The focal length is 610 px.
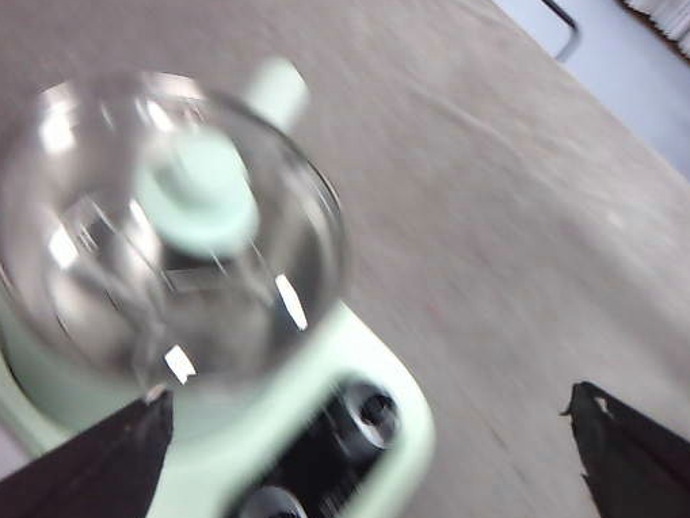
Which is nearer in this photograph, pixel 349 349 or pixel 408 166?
pixel 349 349

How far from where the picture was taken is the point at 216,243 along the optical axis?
25.9cm

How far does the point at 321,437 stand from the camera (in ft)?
1.139

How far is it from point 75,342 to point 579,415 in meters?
0.191

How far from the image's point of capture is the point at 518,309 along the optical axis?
54.2 centimetres

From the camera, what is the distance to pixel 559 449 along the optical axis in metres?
0.481

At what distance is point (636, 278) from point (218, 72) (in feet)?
1.515

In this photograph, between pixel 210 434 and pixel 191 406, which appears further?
pixel 210 434

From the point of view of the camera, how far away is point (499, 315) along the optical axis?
529 mm

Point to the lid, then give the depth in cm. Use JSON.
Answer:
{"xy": [160, 231], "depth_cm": 25.4}

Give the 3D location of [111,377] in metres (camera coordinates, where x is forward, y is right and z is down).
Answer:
(0.234, -0.086, 0.044)

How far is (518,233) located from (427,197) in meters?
0.101

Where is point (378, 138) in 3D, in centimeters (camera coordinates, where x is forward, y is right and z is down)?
(58.5, 3.2, -11.5)

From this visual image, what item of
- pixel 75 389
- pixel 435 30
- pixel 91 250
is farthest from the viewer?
pixel 435 30

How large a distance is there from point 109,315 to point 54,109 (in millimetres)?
95

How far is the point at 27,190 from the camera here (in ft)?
0.853

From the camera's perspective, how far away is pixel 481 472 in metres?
0.444

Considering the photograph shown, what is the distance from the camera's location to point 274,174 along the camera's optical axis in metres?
0.322
